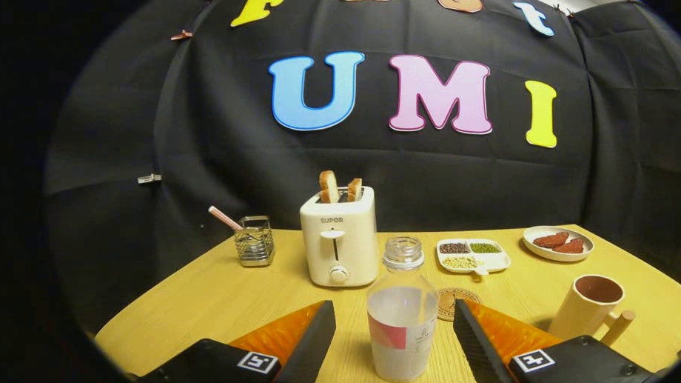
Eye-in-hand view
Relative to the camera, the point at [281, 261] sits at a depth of 51.3 cm.
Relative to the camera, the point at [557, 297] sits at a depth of 24.6 cm.
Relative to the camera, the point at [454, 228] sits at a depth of 73.1 cm.
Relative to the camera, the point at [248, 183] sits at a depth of 75.5 cm.
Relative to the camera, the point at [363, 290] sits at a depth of 38.4 cm.
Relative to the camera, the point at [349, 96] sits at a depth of 69.6 cm.
